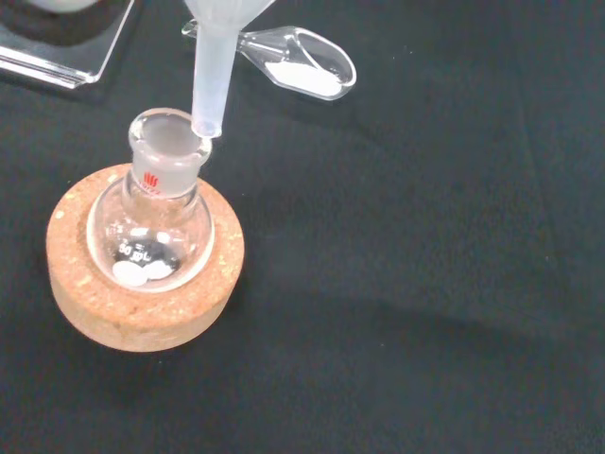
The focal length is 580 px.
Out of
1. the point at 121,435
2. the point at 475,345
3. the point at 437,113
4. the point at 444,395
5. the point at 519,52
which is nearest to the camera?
the point at 121,435

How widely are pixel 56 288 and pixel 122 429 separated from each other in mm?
60

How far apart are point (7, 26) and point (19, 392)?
19.6cm

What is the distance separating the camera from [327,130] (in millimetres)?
345

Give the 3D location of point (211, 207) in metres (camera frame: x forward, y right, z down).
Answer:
(0.254, -0.041, -0.009)

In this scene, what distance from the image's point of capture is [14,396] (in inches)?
8.61

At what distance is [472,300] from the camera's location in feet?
1.023

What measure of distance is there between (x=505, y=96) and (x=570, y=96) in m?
0.065

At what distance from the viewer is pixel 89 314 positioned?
0.216m

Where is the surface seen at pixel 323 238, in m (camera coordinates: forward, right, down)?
(0.302, 0.010, 0.006)

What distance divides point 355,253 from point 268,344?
0.236 feet

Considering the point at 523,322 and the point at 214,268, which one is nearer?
the point at 214,268

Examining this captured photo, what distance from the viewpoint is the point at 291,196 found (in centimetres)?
31.0

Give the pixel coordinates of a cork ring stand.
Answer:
(143, 303)

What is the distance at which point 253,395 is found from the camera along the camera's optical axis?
0.812ft

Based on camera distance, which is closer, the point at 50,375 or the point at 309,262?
the point at 50,375

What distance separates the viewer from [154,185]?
0.199m

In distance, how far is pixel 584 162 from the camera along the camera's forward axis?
16.06 inches

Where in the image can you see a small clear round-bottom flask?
[155, 218]
